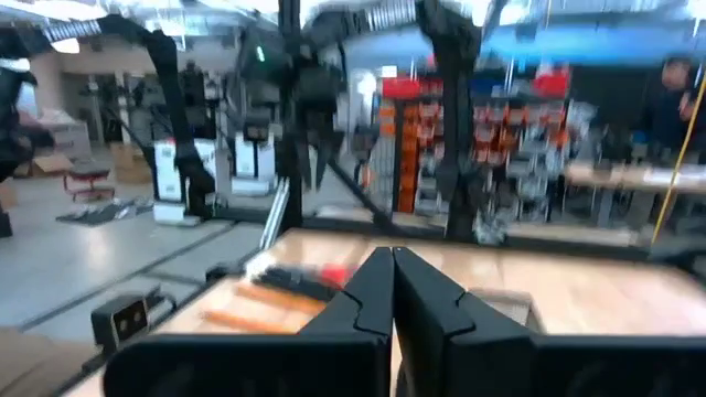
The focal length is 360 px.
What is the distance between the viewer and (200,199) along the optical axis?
32.71 inches

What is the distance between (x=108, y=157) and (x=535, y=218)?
4285mm

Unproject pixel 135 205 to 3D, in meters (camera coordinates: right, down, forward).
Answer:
(-2.301, 0.061, 3.711)

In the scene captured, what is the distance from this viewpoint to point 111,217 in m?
3.452

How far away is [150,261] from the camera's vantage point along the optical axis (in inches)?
99.91

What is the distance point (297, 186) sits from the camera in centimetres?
75.2

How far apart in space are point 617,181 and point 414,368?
235.0cm

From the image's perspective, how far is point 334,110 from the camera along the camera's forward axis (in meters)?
0.469

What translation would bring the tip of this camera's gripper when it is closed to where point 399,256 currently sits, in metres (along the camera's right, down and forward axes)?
(0.002, -0.003, -0.014)

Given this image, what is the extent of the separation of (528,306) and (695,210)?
3.704 meters

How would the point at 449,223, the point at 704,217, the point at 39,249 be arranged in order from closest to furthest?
the point at 449,223, the point at 39,249, the point at 704,217

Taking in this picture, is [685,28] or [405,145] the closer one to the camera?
[405,145]

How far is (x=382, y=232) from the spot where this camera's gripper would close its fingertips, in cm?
62.1

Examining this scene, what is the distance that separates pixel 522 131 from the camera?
2.036m

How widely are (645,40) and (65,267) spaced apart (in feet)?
17.143

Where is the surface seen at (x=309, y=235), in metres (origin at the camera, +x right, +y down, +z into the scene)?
(-0.091, 0.073, 0.727)

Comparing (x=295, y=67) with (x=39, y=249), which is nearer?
(x=295, y=67)

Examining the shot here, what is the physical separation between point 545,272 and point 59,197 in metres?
5.162

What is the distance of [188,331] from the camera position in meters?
0.412

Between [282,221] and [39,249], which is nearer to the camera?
[282,221]

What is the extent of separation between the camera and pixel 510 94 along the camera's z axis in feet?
6.685

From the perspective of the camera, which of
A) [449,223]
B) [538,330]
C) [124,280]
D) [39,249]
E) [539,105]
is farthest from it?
[39,249]

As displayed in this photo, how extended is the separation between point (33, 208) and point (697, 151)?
5977 millimetres

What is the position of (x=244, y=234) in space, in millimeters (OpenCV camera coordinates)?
(-973, 305, 3150)

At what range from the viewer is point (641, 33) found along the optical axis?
3.347 meters

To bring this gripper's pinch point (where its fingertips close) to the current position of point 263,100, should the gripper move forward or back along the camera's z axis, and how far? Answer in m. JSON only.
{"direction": "forward", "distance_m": 0.357}

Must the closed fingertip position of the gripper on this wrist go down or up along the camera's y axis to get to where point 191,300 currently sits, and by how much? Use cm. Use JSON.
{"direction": "down", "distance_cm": 11.7}
